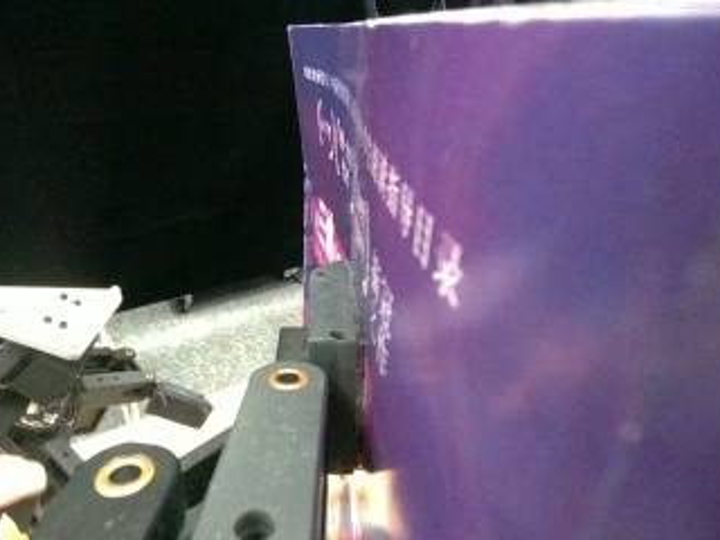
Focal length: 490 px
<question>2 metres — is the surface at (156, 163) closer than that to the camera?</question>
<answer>yes</answer>
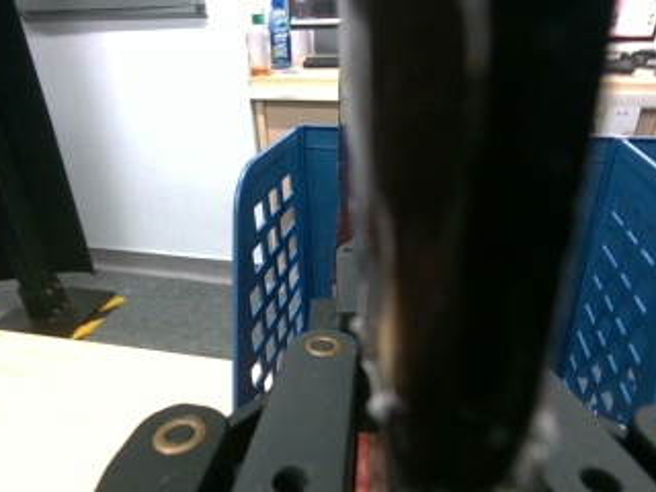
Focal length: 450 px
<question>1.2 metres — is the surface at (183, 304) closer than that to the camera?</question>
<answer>no</answer>
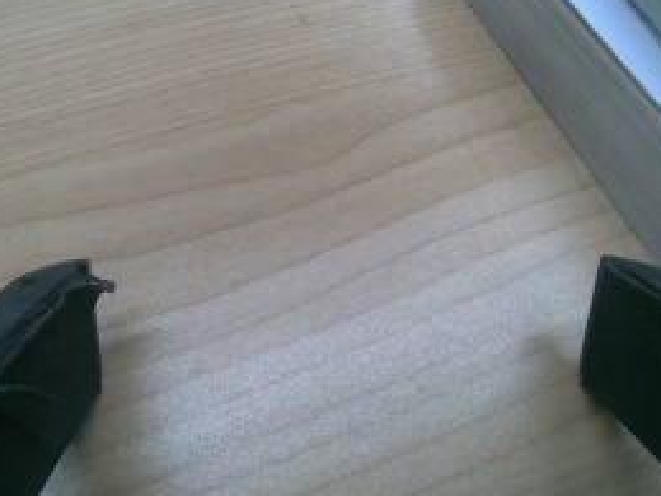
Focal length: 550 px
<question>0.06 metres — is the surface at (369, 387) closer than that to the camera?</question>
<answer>no</answer>
